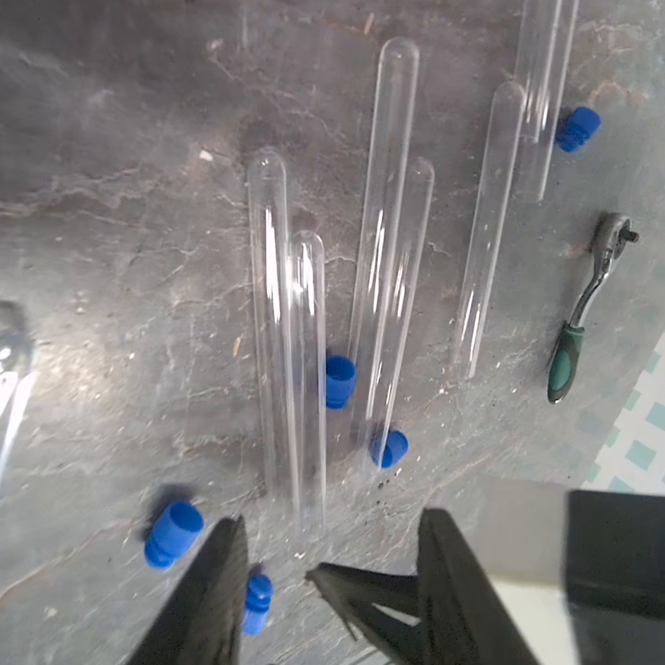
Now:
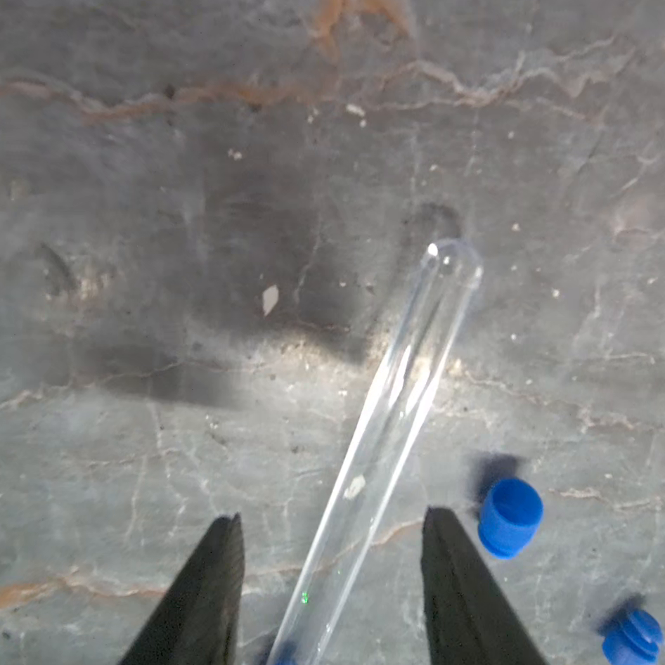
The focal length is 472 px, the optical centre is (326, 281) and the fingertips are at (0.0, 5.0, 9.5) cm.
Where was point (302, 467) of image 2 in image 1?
out of view
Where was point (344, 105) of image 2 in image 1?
out of view
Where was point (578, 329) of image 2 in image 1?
[158, 380]
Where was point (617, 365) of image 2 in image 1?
[198, 400]
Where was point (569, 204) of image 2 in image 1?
[128, 288]
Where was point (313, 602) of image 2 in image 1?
out of view
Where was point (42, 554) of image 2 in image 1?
out of view
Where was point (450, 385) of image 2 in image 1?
[38, 449]
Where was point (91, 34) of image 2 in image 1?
out of view
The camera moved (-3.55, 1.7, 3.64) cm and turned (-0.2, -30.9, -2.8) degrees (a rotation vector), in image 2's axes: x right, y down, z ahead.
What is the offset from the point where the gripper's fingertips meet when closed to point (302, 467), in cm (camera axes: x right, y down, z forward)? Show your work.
In image 1: out of view, so can't triangulate
Estimated depth ≈ 12.5 cm
Right of the camera ≈ -0.6 cm
Down from the camera ≈ 4.6 cm
From the fingertips = (right, down, depth) - fingertips = (-0.6, 4.6, 12.5) - (0.0, 5.0, 9.5) = (-0.6, -0.4, 3.0) cm
Between the fingers? no
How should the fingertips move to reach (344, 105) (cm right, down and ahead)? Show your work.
In image 1: out of view, so can't triangulate
Estimated depth ≈ 9.2 cm
Right of the camera ≈ 0.4 cm
Down from the camera ≈ -3.2 cm
From the fingertips = (right, down, depth) - fingertips = (0.4, -3.2, 9.2) - (0.0, 5.0, 9.5) = (0.4, -8.2, -0.3) cm
Between the fingers? no
